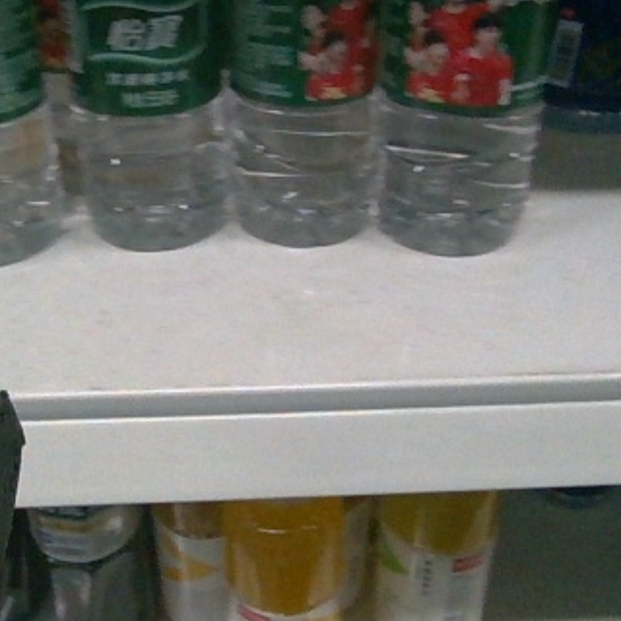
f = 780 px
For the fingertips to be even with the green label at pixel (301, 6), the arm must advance 21 centimeters.
